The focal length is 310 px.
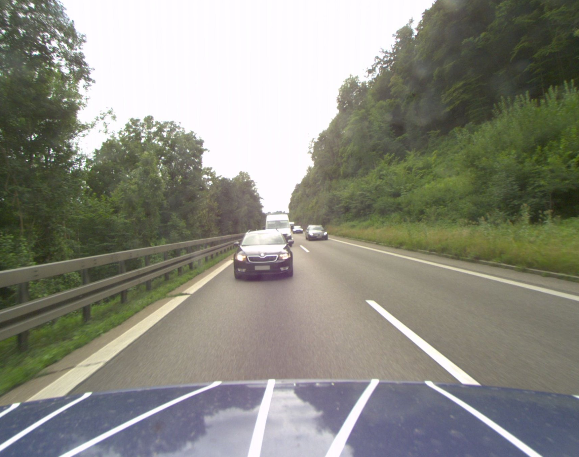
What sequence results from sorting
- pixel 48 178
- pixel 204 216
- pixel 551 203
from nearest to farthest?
1. pixel 48 178
2. pixel 551 203
3. pixel 204 216

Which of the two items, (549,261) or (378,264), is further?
(378,264)

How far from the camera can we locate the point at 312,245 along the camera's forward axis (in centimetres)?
2544

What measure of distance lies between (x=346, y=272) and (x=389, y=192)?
2308 centimetres

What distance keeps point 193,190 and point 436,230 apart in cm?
2037

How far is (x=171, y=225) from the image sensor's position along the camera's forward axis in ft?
86.6

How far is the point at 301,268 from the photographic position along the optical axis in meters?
12.4

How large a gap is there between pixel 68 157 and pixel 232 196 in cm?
3520

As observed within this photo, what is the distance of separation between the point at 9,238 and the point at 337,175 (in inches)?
2388

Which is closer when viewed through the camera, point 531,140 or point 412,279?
point 412,279

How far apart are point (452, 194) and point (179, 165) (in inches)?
910

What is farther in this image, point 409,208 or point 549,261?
point 409,208

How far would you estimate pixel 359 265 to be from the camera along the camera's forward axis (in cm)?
1235

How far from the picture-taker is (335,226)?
43291mm

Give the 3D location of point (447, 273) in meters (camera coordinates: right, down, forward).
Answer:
(4.99, 1.44, 10.08)

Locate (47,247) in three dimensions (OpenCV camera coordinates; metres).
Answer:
(-9.86, 0.78, 11.91)

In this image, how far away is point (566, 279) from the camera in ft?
25.4

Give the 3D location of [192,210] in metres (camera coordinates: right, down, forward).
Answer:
(-8.92, -1.67, 27.45)

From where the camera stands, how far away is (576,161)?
52.7 feet

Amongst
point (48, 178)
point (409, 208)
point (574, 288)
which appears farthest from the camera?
point (409, 208)

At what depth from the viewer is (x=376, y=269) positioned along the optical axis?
11.2 metres

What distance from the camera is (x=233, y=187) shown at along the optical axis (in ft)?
159

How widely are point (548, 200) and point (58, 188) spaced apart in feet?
73.2
